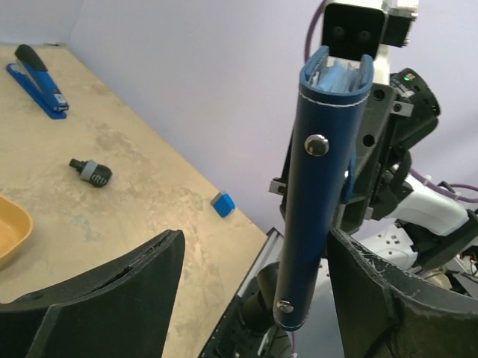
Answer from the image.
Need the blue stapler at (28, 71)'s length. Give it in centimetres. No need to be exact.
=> 15cm.
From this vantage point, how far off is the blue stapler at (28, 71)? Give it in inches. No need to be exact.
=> 24in.
